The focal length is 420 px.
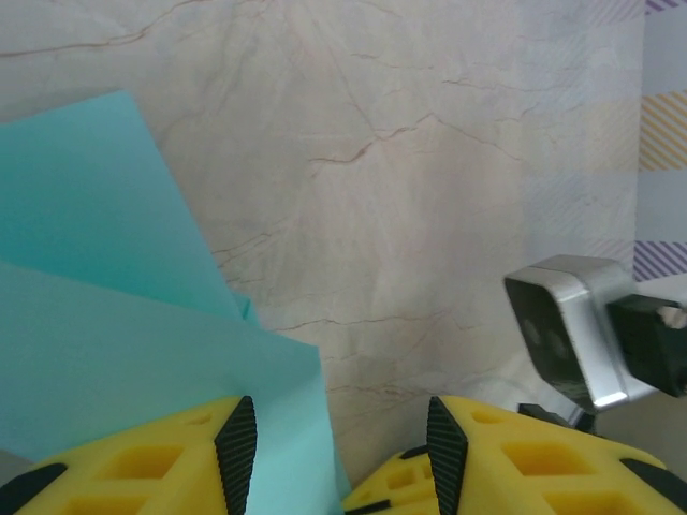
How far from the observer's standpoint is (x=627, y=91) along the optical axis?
391mm

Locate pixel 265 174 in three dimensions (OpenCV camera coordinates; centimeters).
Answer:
(-2.0, -2.3, 11.6)

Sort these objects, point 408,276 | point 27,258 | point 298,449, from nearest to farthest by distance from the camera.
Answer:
point 27,258 → point 298,449 → point 408,276

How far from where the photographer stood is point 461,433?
0.234ft

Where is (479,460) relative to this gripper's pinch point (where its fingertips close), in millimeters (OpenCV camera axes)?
(21, -5, -30)

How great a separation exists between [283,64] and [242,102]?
0.061ft

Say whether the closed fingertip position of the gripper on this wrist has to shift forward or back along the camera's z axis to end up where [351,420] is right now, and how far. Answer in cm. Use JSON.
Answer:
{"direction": "forward", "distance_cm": 5.8}

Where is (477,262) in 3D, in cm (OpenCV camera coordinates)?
(6.9, 0.2, 20.7)

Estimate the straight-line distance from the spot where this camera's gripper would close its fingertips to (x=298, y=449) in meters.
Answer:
0.04

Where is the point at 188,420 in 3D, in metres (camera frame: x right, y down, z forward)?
(-0.028, 0.030, 0.078)

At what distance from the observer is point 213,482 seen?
0.216 ft

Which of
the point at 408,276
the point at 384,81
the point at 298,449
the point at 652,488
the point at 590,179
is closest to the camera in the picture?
the point at 652,488

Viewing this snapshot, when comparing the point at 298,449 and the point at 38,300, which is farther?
the point at 298,449

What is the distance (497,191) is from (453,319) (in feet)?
0.24

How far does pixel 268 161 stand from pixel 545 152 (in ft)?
0.69

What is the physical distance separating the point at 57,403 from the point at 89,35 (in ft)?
0.24

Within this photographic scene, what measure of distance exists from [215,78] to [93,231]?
0.05 m

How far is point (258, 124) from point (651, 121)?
1.777ft

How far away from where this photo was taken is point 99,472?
6.1 cm

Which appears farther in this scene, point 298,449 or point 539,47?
point 539,47

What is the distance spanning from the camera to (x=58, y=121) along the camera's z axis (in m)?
0.08

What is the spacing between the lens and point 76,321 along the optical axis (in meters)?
0.08

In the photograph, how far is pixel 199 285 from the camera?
10.3 cm

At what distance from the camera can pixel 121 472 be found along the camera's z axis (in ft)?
0.22

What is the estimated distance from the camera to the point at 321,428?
0.13 metres

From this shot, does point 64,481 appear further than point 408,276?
No

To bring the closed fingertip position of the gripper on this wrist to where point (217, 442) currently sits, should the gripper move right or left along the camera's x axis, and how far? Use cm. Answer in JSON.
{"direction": "left", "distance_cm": 2.1}
